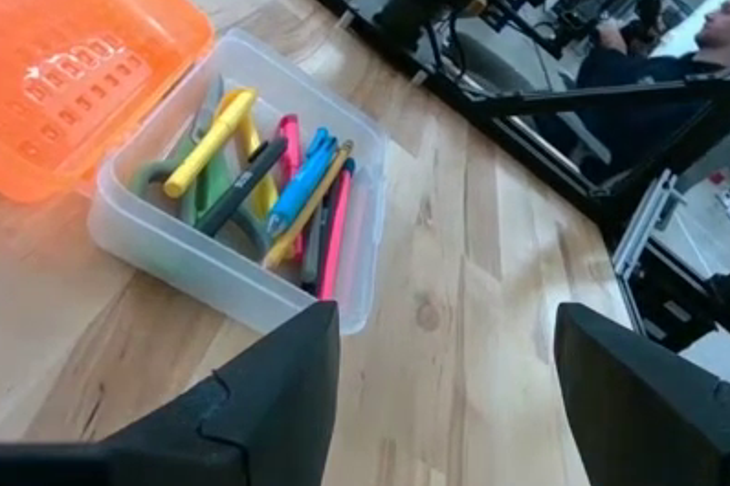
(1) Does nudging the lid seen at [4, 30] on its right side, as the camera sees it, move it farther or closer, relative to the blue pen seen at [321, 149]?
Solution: Farther.
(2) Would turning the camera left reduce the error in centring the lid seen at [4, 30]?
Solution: Yes.
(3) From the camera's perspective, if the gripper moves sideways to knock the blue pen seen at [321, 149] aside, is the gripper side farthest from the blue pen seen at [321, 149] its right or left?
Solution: Right.
